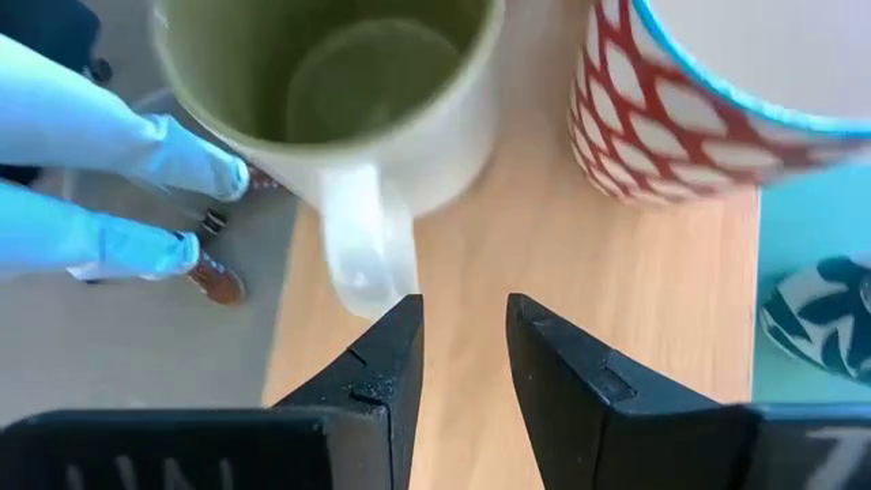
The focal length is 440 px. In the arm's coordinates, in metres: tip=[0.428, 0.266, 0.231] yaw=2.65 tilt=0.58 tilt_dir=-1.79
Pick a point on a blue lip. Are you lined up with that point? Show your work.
Blue lip: at (833, 127)
Spot straight below the gripper: (487, 325)
Offset right in the image ~ 0.069 m
Offset up in the image ~ 0.034 m
Image right, in the arm's axes = (cos(yaw), sin(yaw)) = (cos(2.65), sin(2.65)) = (-0.882, 0.472)
Image up, in the arm's axes = (-sin(yaw), cos(yaw)) = (-0.472, -0.882)
Move = offset right * image right + offset up * image up = 0.069 * (-0.882, 0.472) + 0.034 * (-0.472, -0.882) = (-0.077, 0.003) m
New position = tip + move = (0.428, 0.266) + (-0.077, 0.003) = (0.351, 0.269) m
Distance to move = sqrt((-0.077)**2 + 0.003**2) = 0.077 m
Lined up (within 0.02 m)? 0.077 >= 0.02, so no
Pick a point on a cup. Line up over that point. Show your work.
Cup: at (340, 87)
Spot straight below the gripper: (487, 325)
Offset right in the image ~ -0.060 m
Offset up in the image ~ 0.099 m
Image right, in the arm's axes = (cos(yaw), sin(yaw)) = (cos(2.65), sin(2.65)) = (-0.882, 0.472)
Image up, in the arm's axes = (-sin(yaw), cos(yaw)) = (-0.472, -0.882)
Move = offset right * image right + offset up * image up = -0.060 * (-0.882, 0.472) + 0.099 * (-0.472, -0.882) = (0.006, -0.116) m
New position = tip + move = (0.428, 0.266) + (0.006, -0.116) = (0.434, 0.150) m
Distance to move = sqrt(0.006**2 + (-0.116)**2) = 0.116 m
Lined up before the move (within 0.02 m)? 0.116 >= 0.02, so no
